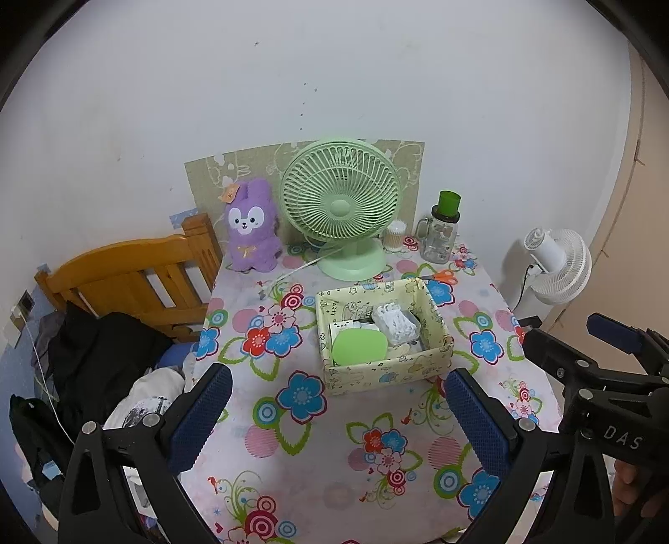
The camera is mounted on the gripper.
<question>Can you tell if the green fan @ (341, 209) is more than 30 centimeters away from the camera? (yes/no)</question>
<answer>yes</answer>
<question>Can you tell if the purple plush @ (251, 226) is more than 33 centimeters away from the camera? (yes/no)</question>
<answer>yes</answer>
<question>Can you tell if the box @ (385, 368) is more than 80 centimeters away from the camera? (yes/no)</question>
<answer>no</answer>
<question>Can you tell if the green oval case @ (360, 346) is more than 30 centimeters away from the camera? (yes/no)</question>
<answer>yes</answer>
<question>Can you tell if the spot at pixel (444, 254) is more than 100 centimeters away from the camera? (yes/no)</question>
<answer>no</answer>
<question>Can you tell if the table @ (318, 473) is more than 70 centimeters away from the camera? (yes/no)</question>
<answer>no</answer>
